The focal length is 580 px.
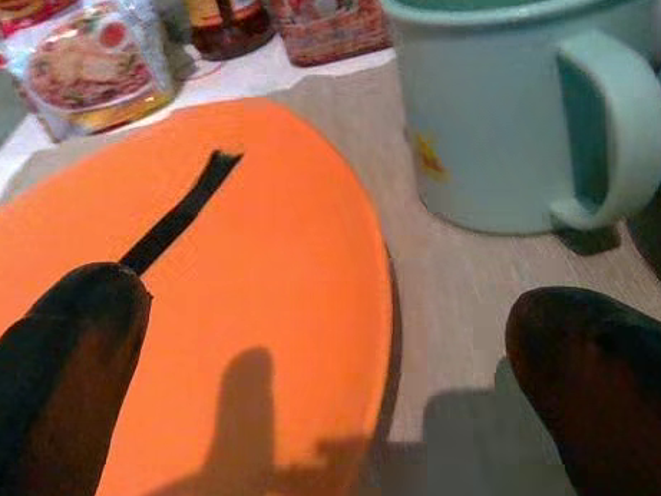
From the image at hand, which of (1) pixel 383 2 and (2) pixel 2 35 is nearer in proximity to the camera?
(1) pixel 383 2

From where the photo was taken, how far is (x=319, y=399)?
0.15 meters

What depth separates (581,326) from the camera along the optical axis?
85mm

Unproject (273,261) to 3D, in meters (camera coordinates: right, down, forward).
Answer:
(-0.021, 0.005, 0.207)

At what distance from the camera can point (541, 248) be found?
18.9 centimetres

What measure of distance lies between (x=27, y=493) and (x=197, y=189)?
19.9cm

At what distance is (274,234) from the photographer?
0.713 ft

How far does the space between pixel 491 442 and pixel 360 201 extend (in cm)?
9.2

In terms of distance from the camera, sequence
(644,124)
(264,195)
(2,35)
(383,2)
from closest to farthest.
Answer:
(644,124)
(383,2)
(264,195)
(2,35)

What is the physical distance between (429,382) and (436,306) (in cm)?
2.8

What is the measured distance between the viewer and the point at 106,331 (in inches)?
3.21

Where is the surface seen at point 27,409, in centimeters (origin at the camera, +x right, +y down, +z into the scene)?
(-3.3, 1.8, 6.1)

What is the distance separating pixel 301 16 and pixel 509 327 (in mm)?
283

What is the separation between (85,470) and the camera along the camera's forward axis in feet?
0.24

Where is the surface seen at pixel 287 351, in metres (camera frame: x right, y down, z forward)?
(-0.013, 0.031, 0.173)

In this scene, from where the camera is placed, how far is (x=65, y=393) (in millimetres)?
67

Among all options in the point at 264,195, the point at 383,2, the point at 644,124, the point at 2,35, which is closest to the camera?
the point at 644,124

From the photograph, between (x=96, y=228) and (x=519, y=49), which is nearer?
(x=519, y=49)

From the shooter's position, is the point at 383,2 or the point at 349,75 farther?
the point at 349,75

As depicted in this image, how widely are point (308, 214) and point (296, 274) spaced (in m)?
0.03

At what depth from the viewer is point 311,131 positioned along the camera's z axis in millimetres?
237

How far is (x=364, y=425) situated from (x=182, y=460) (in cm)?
5.1

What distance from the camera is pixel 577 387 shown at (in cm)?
8.6
